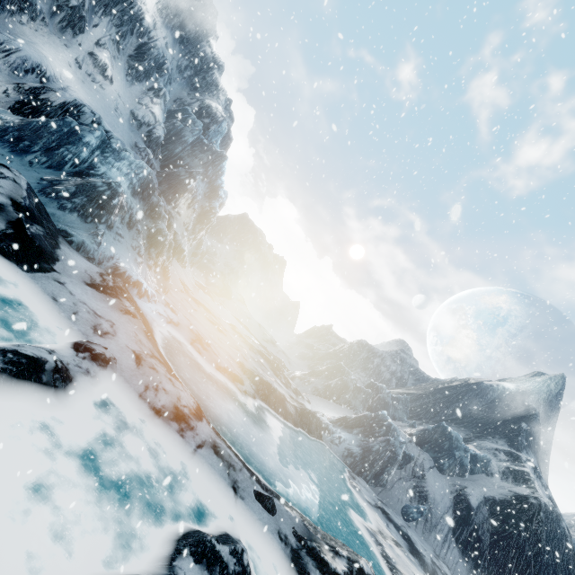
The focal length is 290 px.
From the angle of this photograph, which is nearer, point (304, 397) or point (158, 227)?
point (158, 227)

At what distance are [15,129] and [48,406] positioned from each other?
48.3 feet

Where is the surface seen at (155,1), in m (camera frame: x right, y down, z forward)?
(-13.90, -30.22, 30.36)

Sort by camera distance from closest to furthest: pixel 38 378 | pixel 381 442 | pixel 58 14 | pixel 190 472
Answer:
pixel 38 378 → pixel 190 472 → pixel 58 14 → pixel 381 442

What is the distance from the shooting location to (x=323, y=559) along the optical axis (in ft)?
25.0

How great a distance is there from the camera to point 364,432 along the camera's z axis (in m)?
29.1

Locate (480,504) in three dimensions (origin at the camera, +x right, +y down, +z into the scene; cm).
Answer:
(1810, 2038, 2700)

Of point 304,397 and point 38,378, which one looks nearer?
point 38,378

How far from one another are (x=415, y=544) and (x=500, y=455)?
2519 centimetres

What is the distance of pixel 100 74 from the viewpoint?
23.3 meters

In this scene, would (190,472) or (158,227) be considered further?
(158,227)

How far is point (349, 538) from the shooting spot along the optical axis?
41.0 feet

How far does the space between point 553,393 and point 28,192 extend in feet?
232

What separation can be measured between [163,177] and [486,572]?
44475 millimetres

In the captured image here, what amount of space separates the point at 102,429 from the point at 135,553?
235cm

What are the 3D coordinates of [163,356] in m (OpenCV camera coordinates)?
(-4.70, 2.60, 10.86)

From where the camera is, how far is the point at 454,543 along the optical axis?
936 inches

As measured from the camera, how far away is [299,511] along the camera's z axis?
10133 millimetres

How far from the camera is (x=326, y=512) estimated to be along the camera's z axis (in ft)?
42.0

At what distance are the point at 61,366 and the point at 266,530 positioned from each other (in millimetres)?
6298

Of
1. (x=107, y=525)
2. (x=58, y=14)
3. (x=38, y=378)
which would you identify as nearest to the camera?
(x=107, y=525)

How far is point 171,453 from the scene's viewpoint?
274 inches

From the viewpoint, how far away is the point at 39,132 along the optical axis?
44.8ft
